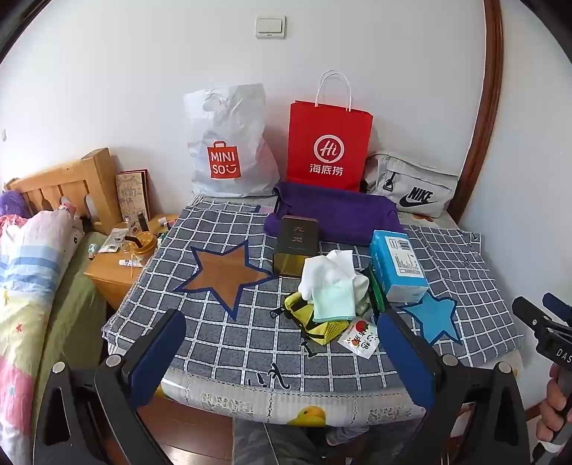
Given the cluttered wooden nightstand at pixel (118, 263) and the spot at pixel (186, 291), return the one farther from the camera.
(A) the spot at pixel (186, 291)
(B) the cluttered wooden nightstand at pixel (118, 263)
B
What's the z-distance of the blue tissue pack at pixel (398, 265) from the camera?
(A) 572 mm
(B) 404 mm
B
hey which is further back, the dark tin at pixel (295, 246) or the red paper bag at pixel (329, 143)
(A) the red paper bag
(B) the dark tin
A
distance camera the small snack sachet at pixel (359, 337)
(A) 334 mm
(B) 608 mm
A
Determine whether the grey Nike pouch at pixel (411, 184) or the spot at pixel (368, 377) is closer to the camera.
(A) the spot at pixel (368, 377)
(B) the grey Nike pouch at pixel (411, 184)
A
